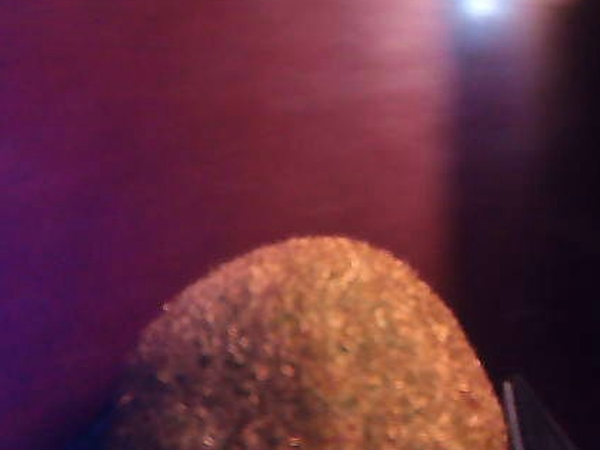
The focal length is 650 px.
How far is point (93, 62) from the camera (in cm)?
12.8
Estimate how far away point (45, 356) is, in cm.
11.4
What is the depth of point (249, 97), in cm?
13.5
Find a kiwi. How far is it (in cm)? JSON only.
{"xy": [309, 367], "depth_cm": 7.6}
